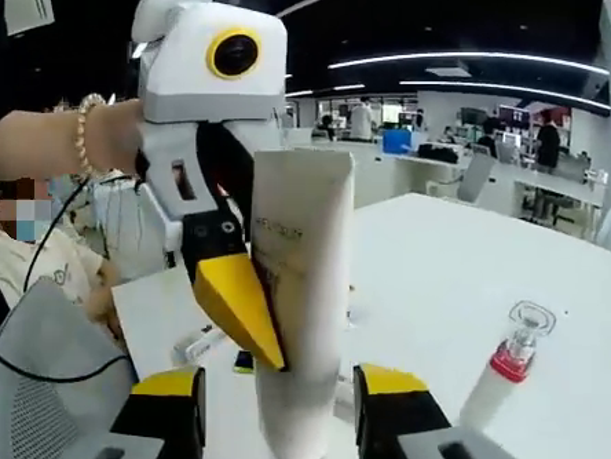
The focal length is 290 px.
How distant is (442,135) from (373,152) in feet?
11.583

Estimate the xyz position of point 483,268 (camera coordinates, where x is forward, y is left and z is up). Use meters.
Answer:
(0.568, -0.407, -0.082)

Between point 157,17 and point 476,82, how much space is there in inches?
274.30

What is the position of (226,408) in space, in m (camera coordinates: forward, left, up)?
(0.276, 0.086, -0.203)

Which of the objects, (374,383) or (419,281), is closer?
(374,383)

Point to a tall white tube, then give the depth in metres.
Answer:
(303, 280), 0.091 metres

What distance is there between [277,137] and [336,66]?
6.191 metres

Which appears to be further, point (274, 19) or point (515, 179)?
point (515, 179)

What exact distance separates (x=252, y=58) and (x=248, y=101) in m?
0.027

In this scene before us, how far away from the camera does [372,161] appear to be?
2812 millimetres

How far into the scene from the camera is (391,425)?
0.221ft

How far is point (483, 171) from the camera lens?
1.812m

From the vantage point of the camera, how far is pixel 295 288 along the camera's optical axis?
0.094 meters

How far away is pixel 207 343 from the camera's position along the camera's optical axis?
35.9cm

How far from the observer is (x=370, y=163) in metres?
2.827

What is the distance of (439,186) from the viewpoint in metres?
2.506

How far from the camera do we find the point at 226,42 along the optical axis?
0.364ft

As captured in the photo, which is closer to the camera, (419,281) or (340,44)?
(419,281)
